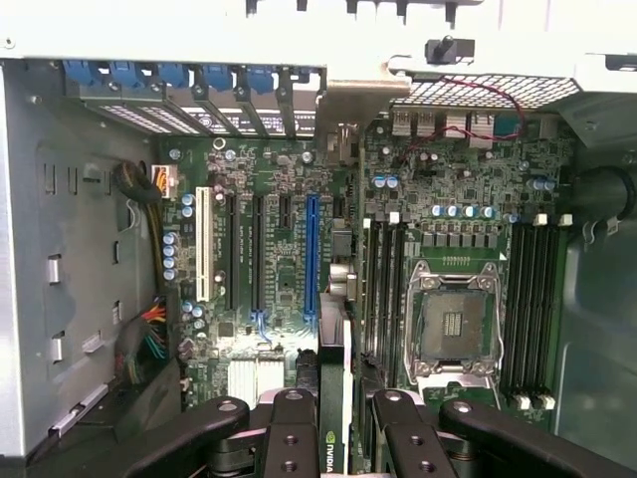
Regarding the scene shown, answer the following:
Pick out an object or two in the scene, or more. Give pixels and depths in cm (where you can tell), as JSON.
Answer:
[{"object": "silver processor socket", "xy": [452, 324], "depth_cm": 31.6}, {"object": "green motherboard", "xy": [279, 269], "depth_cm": 30.8}, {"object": "gpu", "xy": [332, 383]}]

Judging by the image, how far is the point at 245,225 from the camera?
11.96 inches

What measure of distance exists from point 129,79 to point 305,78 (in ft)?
0.265

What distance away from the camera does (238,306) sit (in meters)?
0.309

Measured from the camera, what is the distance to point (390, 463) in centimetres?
8.0

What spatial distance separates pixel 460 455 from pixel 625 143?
23.6cm

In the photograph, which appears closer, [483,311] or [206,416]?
[206,416]

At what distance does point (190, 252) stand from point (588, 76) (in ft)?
0.876

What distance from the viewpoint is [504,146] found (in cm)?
30.5

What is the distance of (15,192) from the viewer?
158mm

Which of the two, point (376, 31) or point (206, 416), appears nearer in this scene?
point (206, 416)

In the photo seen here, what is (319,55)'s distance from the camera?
148 mm

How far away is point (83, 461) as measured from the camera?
18.5 centimetres

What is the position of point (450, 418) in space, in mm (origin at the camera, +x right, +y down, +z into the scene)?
(33, 43, 96)

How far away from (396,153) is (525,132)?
102 millimetres

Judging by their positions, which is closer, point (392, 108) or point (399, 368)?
point (392, 108)

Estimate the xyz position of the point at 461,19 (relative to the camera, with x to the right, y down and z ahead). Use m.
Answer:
(0.115, -0.180, 0.311)

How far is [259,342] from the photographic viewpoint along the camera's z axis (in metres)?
0.313
